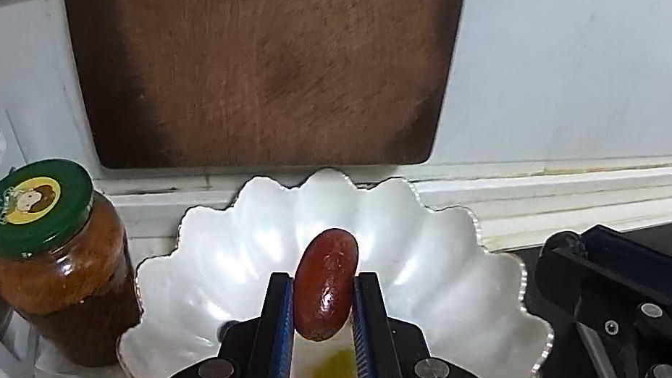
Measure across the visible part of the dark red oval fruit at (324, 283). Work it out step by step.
Real size ≈ 3.2 cm
Edges: (317, 340), (331, 229)
Size in the image = √((331 - 317)² + (340 - 229)²) = 112 px
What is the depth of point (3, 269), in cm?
21.7
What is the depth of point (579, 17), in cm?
31.9
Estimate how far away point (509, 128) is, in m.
0.390
